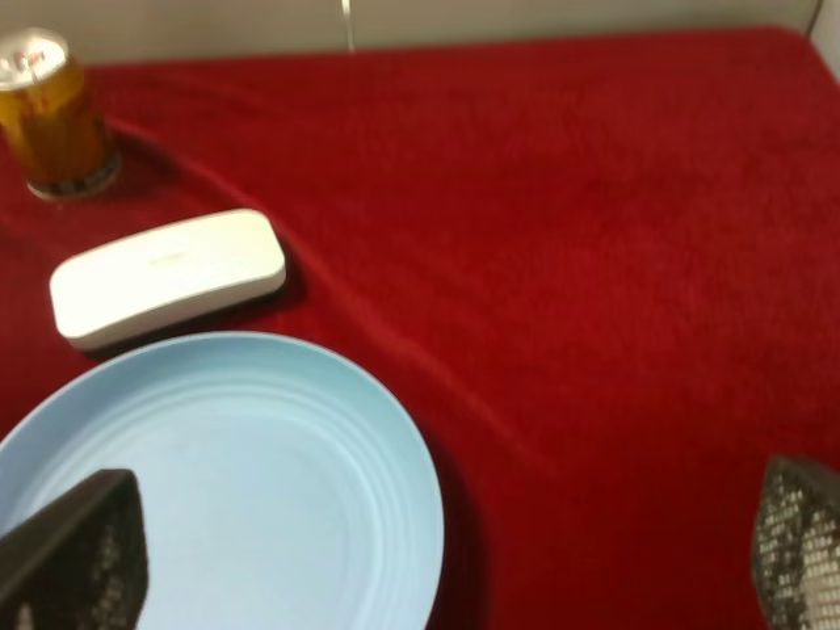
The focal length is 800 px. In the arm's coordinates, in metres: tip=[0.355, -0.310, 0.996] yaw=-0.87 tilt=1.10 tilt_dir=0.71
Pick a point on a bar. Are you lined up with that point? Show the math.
Bar: at (167, 278)
Spot straight below the gripper: below the picture
Error right in the picture: about -0.140 m
Error up in the picture: about 0.256 m
Picture right, in the arm's axes = (cos(yaw), sin(yaw)) = (cos(-0.87), sin(-0.87)) = (0.645, -0.764)
Picture up, in the arm's axes = (-sin(yaw), cos(yaw)) = (0.764, 0.645)
Move = error right * picture right + error up * picture up = -0.140 * (0.645, -0.764) + 0.256 * (0.764, 0.645) = (0.105, 0.272) m
Target = tip + move = (0.355, -0.310) + (0.105, 0.272) = (0.460, -0.038) m
Length of the move = sqrt(0.105^2 + 0.272^2) = 0.292 m
Lined up (within 0.02 m)? 0.292 >= 0.02, so no
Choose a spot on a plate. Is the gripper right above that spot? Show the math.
Plate: at (236, 486)
Spot straight below the gripper: below the picture
Error right in the picture: about -0.092 m
Error up in the picture: about 0.142 m
Picture right, in the arm's axes = (cos(yaw), sin(yaw)) = (cos(-0.87), sin(-0.87)) = (0.645, -0.764)
Picture up, in the arm's axes = (-sin(yaw), cos(yaw)) = (0.764, 0.645)
Move = error right * picture right + error up * picture up = -0.092 * (0.645, -0.764) + 0.142 * (0.764, 0.645) = (0.049, 0.162) m
Target = tip + move = (0.355, -0.310) + (0.049, 0.162) = (0.404, -0.148) m
Length of the move = sqrt(0.049^2 + 0.162^2) = 0.169 m
Lined up (within 0.02 m)? 0.169 >= 0.02, so no
